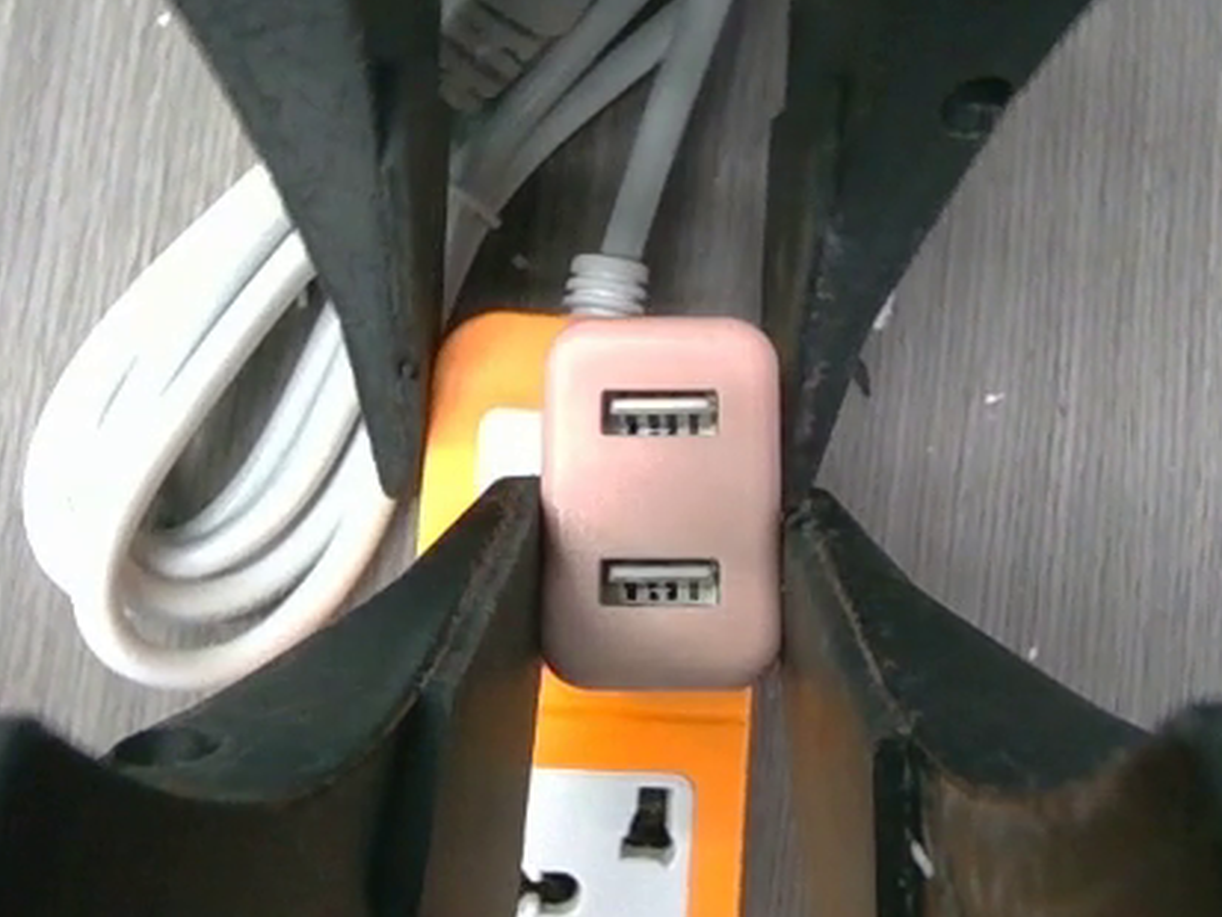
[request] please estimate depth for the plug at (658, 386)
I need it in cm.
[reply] Around 13 centimetres.
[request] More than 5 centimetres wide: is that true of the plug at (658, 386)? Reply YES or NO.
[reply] NO.
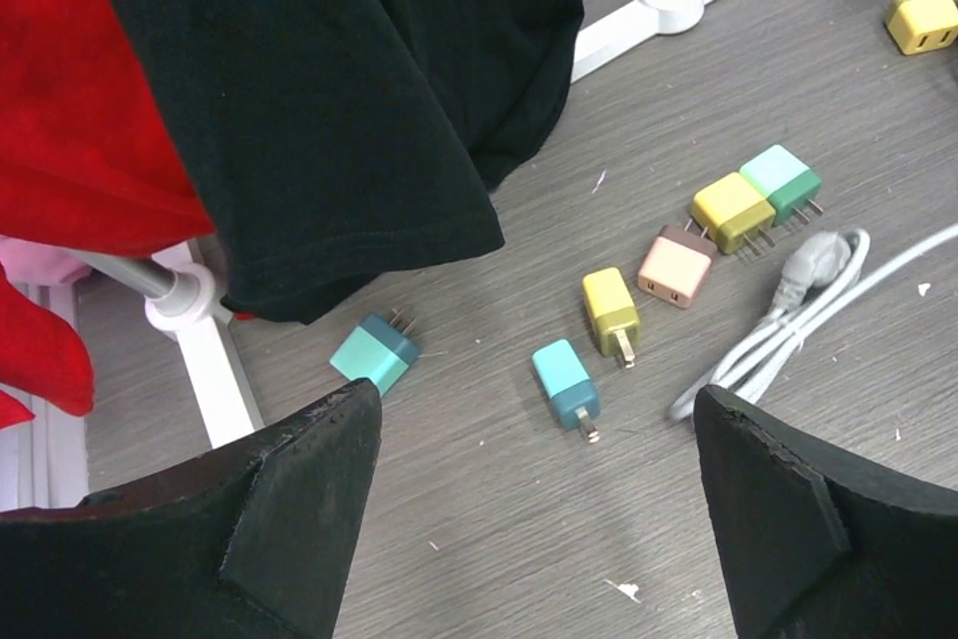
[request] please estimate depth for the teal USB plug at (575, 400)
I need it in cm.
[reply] Around 34 centimetres.
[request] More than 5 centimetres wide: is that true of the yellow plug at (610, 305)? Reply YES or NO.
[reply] NO.
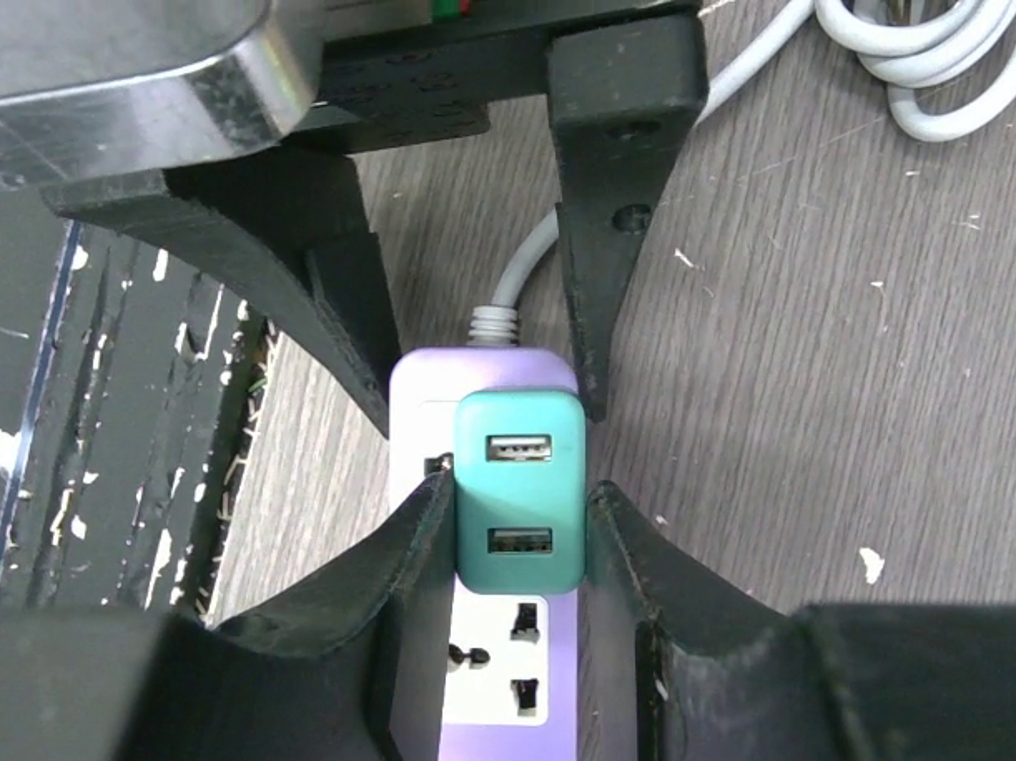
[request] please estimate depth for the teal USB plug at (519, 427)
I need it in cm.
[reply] Around 14 centimetres.
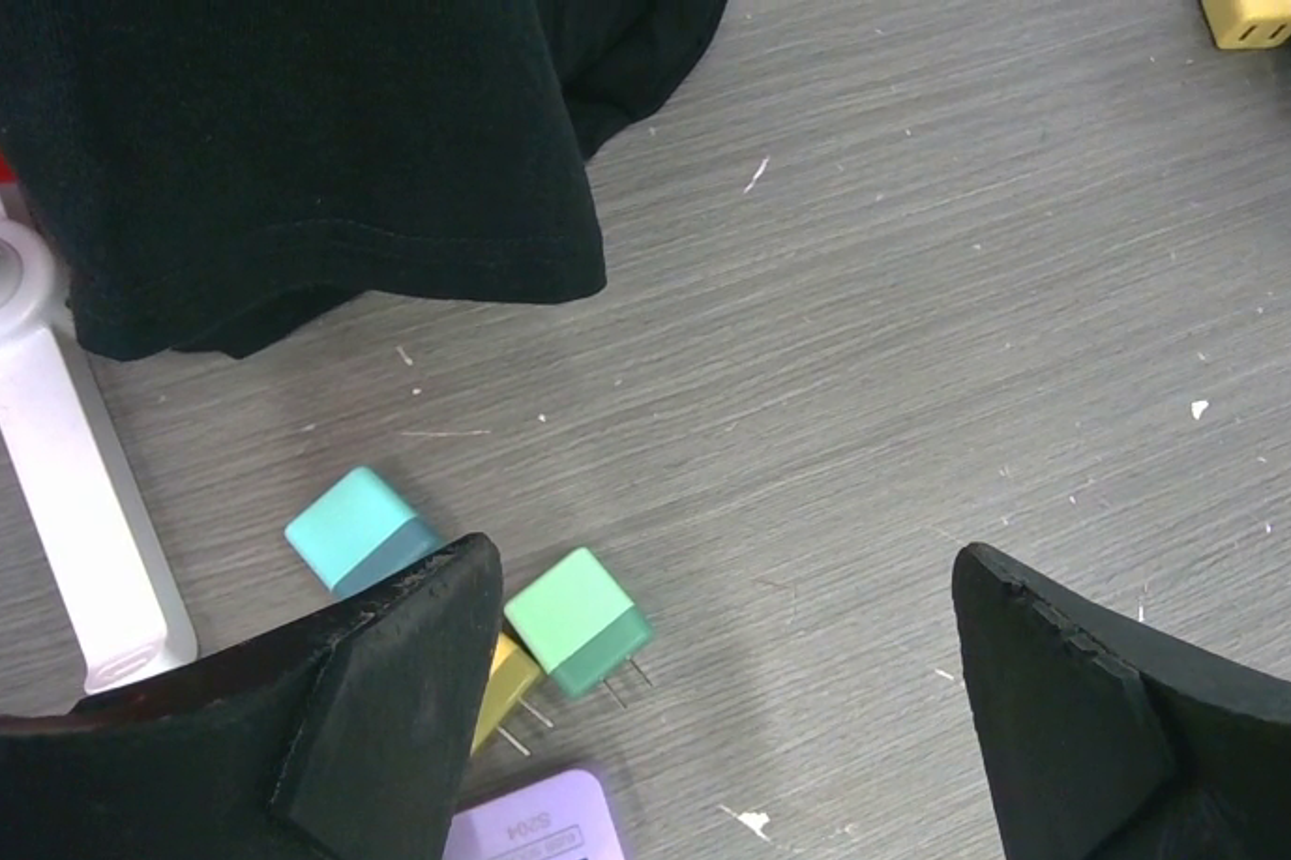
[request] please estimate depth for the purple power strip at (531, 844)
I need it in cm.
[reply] Around 28 centimetres.
